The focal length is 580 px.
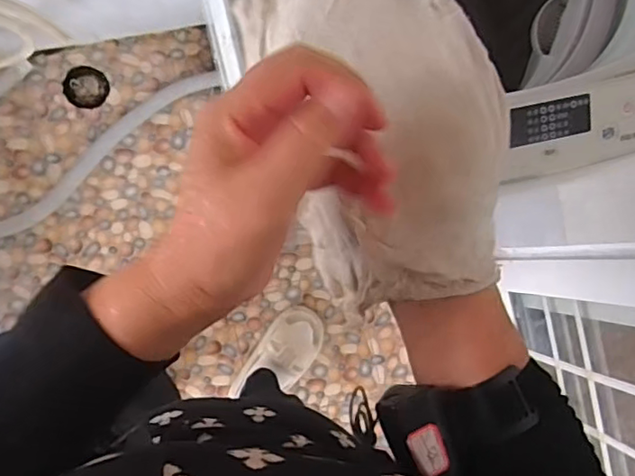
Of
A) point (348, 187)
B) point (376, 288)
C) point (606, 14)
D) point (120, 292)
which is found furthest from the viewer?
point (606, 14)

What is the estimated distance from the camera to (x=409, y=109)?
0.330 metres

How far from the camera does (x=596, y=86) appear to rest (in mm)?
532

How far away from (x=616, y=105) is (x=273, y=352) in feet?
2.964

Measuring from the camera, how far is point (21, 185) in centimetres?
131.2

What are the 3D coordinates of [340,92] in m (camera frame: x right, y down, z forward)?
(0.010, -0.061, 0.247)

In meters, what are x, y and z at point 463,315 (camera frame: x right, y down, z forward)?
(0.086, 0.046, 0.330)

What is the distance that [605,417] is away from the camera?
40.20 inches

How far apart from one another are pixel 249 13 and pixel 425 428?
0.281 meters

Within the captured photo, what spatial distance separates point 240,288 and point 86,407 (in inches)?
4.01

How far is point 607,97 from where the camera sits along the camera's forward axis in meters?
0.530

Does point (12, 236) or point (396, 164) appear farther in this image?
point (12, 236)

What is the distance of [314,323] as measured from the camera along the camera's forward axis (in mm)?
1333

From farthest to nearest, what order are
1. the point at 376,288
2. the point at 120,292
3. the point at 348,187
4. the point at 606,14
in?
the point at 606,14, the point at 376,288, the point at 348,187, the point at 120,292

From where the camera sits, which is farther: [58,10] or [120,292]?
[58,10]

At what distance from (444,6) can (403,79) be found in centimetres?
5.0

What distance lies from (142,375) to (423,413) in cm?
15.5

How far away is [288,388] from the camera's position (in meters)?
1.321

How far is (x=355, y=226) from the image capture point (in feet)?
1.106

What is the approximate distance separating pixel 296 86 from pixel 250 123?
26 mm

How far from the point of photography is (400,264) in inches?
13.07

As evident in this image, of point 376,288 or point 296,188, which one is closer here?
point 296,188

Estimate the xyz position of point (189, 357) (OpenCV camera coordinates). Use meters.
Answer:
(-0.296, 0.281, 1.352)
